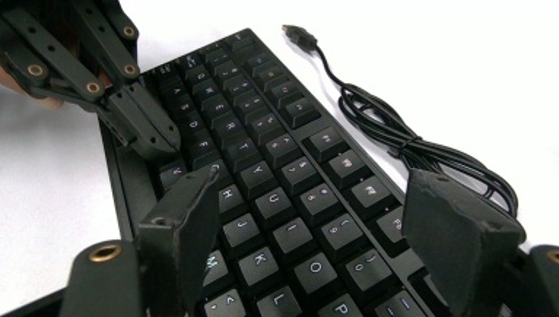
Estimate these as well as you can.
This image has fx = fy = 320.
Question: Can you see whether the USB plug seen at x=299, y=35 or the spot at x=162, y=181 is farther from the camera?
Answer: USB plug seen at x=299, y=35

